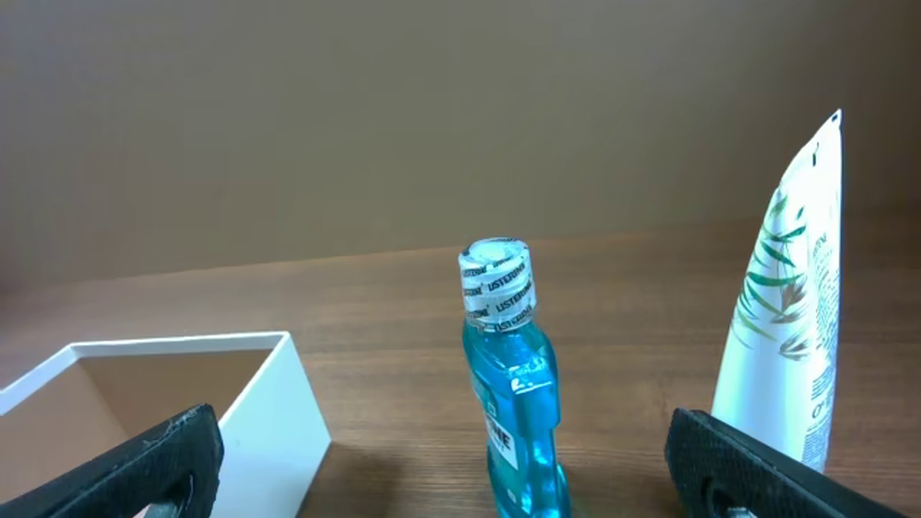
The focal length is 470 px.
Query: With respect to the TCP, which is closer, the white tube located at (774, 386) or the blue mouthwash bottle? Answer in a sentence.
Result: Out of the white tube and the blue mouthwash bottle, the TCP is closer to the blue mouthwash bottle.
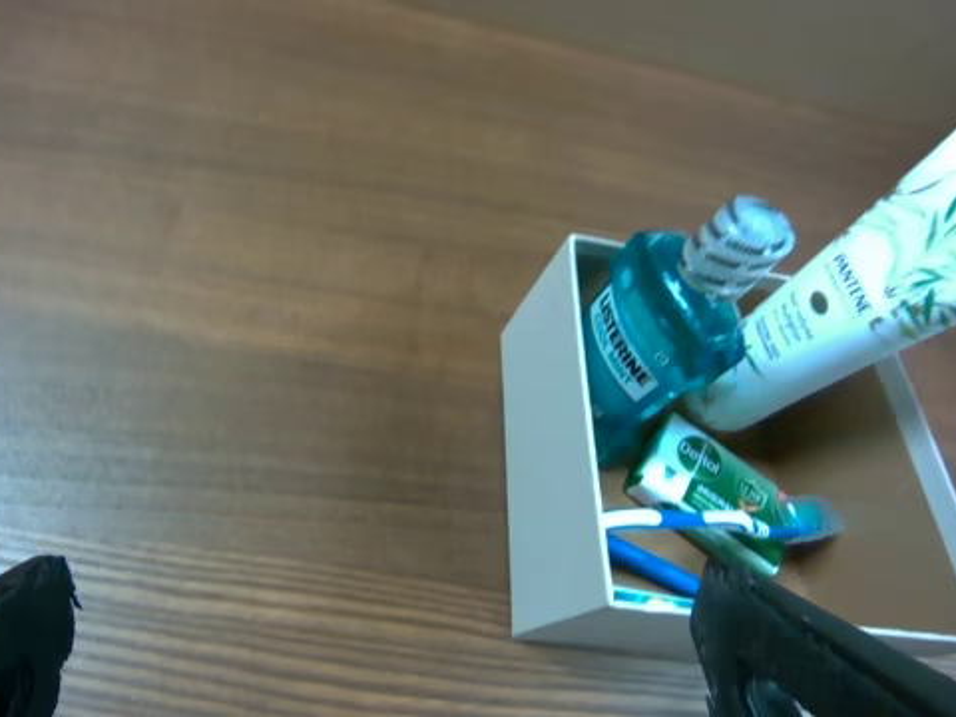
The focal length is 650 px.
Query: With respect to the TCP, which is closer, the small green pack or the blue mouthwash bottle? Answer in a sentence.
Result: Out of the small green pack and the blue mouthwash bottle, the TCP is closer to the blue mouthwash bottle.
